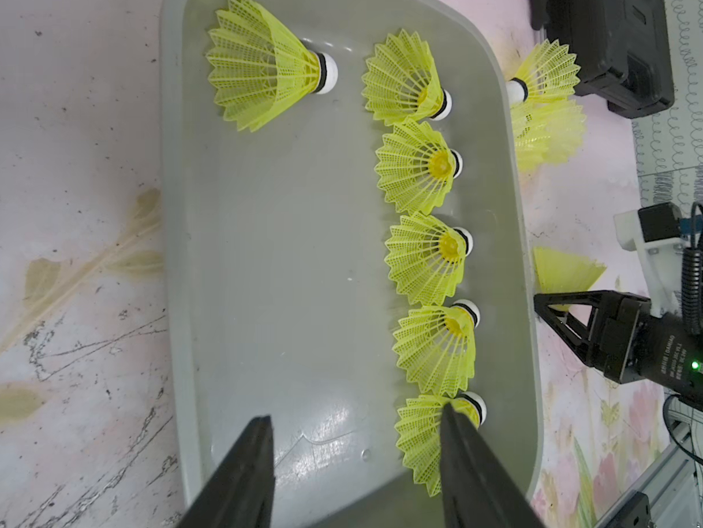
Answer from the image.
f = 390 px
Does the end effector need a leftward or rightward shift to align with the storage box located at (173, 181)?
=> Left
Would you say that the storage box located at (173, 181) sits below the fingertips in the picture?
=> No
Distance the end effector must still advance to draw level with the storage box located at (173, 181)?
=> 3.5 inches
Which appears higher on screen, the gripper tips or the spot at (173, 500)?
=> The gripper tips
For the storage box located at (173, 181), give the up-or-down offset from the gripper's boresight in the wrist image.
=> Up by 1.1 inches
